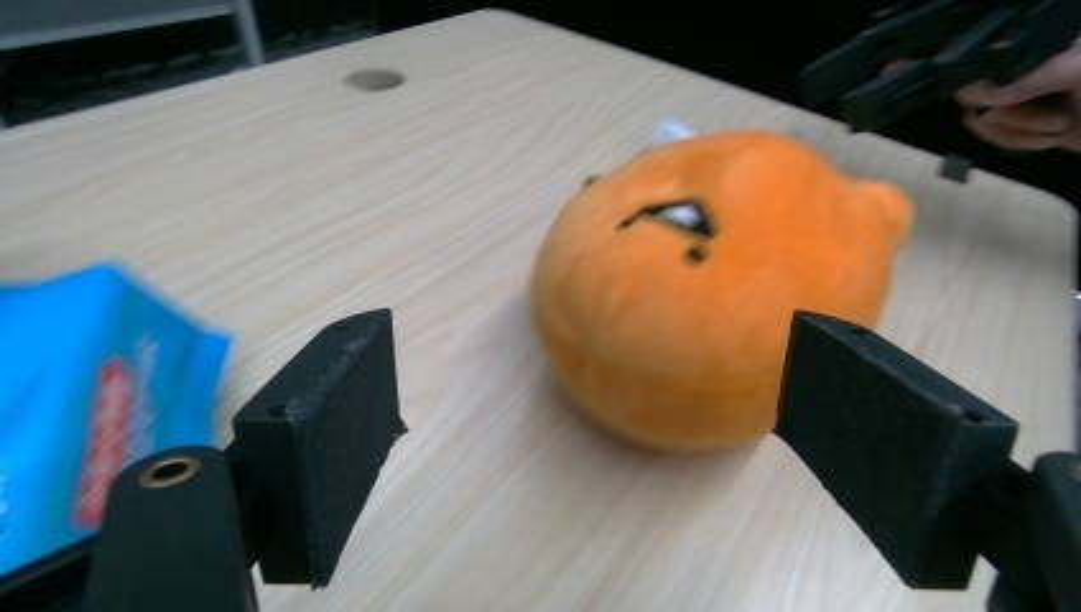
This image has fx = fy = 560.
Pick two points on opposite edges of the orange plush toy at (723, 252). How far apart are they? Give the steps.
Real size ≈ 12.1 cm
Edges: (636, 439), (778, 134)
Apparent size = √((778 − 636)² + (439 − 134)²) = 336 px
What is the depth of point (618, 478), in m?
0.219
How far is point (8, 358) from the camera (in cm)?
15.4
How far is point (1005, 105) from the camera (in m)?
0.306
